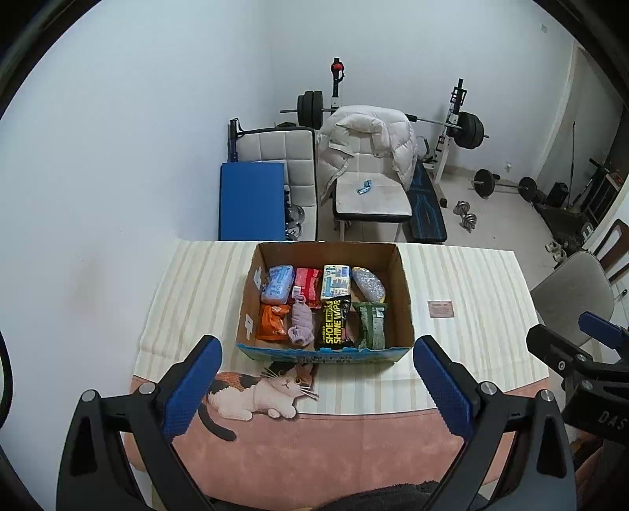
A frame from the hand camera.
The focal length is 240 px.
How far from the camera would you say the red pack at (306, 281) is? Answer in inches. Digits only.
23.0

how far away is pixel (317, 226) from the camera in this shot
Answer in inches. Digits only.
46.5

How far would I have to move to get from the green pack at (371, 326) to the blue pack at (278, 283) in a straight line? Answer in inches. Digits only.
9.2

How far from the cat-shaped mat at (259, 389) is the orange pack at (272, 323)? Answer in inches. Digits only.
6.1

